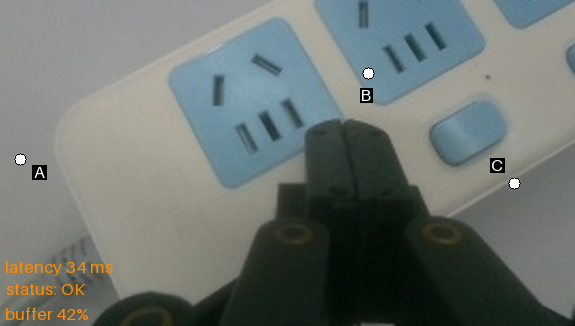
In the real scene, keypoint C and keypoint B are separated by 62 mm, point to point.
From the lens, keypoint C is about 139 mm away.
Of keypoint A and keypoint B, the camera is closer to keypoint B.
